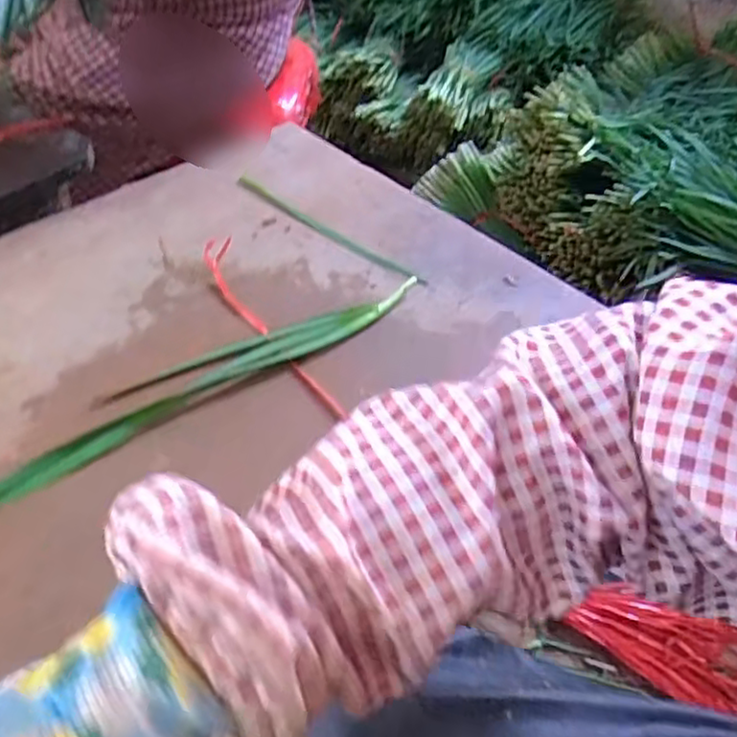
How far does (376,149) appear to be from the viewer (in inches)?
50.63

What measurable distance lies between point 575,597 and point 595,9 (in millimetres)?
1339

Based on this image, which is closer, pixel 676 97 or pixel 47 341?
pixel 47 341

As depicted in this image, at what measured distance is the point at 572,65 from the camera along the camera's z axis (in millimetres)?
1241

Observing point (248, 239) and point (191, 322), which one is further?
point (248, 239)

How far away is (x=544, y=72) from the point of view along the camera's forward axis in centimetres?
124.0

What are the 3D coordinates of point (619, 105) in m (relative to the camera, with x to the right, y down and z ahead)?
(0.454, -0.476, 1.267)

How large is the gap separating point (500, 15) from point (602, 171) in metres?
0.510

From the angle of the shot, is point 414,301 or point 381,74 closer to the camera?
point 414,301

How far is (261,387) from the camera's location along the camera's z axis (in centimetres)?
50.8

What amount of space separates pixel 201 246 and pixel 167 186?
0.110 metres

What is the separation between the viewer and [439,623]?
0.225 meters

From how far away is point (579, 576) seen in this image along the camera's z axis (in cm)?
26.3

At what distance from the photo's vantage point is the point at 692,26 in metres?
1.414

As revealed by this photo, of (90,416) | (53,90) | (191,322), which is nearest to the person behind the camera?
(90,416)

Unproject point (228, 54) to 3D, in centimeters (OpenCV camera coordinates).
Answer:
(-17.3, -38.9, 85.0)

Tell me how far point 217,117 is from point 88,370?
21.54 inches

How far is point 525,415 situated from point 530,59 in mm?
1161

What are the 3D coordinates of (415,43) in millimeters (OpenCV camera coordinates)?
(85, -589, 1254)

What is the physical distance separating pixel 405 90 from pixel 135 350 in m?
0.895

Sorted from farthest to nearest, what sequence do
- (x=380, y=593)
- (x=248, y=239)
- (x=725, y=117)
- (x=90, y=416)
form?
(x=725, y=117) > (x=248, y=239) > (x=90, y=416) > (x=380, y=593)

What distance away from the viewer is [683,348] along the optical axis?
0.236 meters

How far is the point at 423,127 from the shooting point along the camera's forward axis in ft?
3.990
